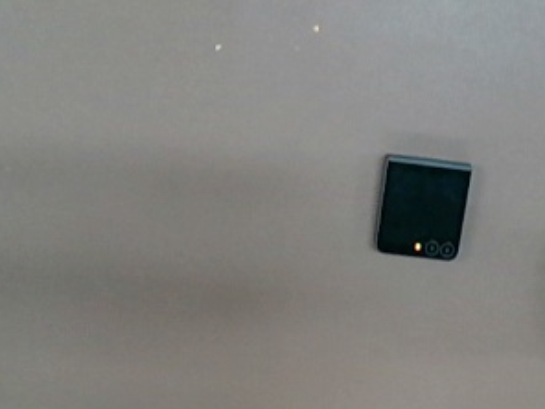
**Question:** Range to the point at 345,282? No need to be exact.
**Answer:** Close to 62 centimeters.

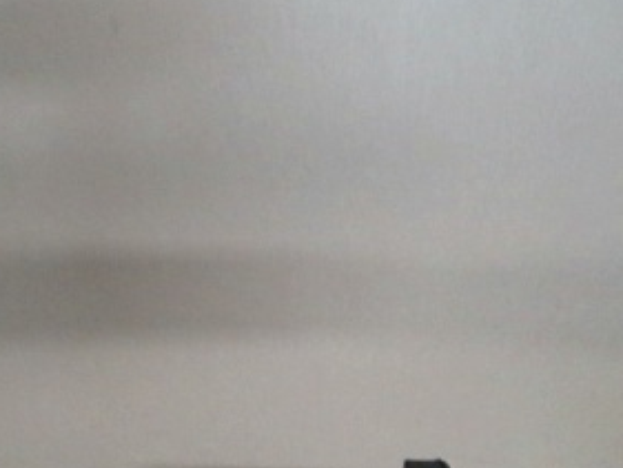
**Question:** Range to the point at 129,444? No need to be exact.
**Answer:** Close to 30 centimeters.

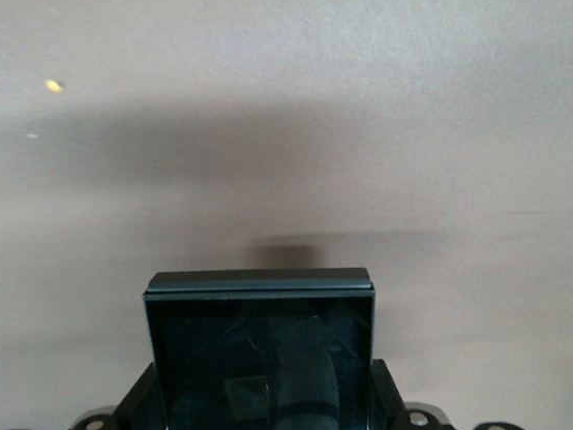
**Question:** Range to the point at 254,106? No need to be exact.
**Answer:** Close to 15 centimeters.

